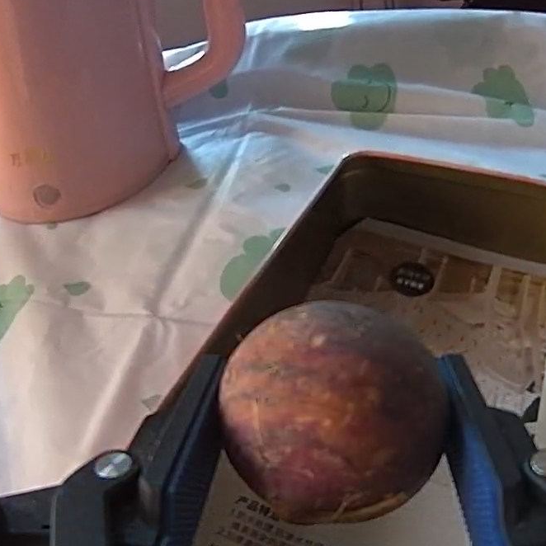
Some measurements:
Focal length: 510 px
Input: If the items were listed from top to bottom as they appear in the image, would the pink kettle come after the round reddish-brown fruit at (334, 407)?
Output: no
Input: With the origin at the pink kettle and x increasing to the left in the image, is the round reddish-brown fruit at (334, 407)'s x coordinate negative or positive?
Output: negative
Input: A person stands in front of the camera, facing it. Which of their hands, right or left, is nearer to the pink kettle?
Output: right
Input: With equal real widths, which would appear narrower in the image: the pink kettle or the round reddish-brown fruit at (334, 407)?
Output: the pink kettle
